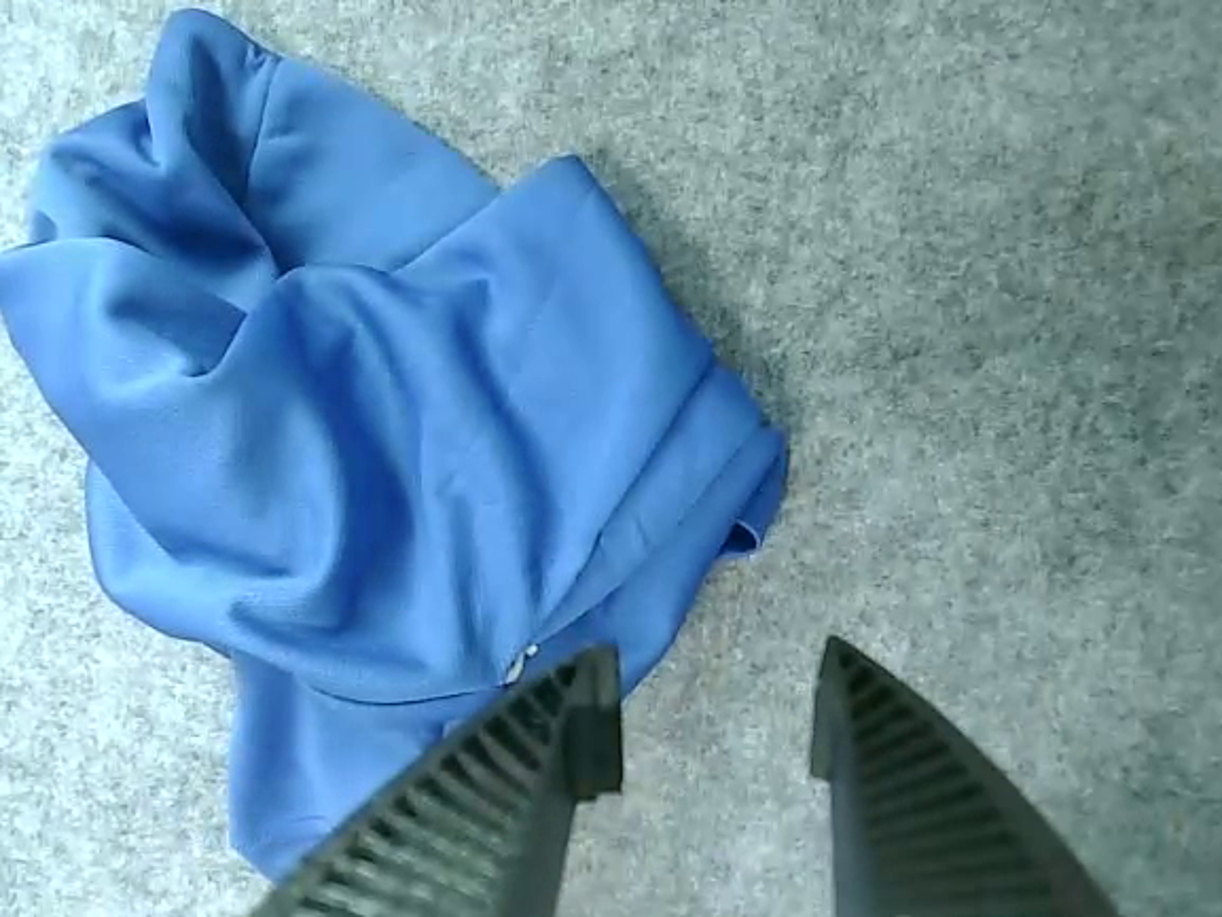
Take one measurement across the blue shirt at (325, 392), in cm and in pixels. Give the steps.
Physical span ≈ 14.7 cm
Edge pixels: (90, 518), (628, 231)
Span in pixels = √((628 − 90)² + (518 − 231)²) = 610 px
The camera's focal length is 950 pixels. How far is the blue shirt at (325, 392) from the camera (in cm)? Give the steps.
Distance = focal length × physical span ÷ span in pixels = 950 × 14.7 ÷ 610 = 22.9 cm
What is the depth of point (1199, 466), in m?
0.234
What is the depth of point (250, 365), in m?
0.202
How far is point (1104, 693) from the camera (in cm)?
24.2
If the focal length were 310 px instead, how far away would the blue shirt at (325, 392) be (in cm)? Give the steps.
Distance = focal length × physical span ÷ span in pixels = 310 × 14.7 ÷ 610 = 7.5 cm
